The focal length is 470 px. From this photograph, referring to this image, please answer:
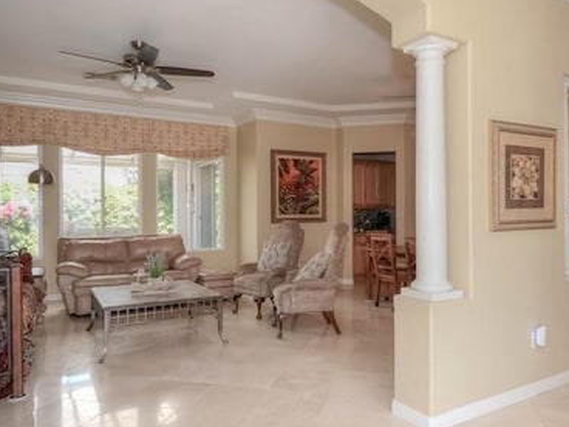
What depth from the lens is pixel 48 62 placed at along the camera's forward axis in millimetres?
5417

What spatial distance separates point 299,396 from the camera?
128 inches

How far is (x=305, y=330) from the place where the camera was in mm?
5036

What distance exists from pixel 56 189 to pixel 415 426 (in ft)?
19.7

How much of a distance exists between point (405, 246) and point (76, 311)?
4.05 metres

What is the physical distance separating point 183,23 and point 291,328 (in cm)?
321

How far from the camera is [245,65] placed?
5417mm

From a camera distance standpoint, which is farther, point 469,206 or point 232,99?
point 232,99

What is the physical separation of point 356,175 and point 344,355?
5010mm

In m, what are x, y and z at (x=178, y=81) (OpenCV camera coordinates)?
(-1.29, -1.65, 5.99)

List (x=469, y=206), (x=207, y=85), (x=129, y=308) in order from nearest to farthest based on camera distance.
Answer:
(x=469, y=206)
(x=129, y=308)
(x=207, y=85)

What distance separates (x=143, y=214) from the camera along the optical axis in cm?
746

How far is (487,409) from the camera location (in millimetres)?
2860

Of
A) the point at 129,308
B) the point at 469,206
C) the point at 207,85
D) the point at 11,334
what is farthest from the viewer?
the point at 207,85

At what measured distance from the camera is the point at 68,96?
21.6 feet

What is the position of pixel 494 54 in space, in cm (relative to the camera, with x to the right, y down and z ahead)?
(136, -102, 290)

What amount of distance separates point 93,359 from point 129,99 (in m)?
3.90

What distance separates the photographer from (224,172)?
7.85 metres

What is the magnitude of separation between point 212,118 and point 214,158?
2.12ft

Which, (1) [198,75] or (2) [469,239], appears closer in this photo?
(2) [469,239]

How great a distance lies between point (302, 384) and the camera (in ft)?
11.4

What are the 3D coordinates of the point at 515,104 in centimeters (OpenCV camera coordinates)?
(155, -73, 299)

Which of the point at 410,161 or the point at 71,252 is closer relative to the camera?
the point at 71,252
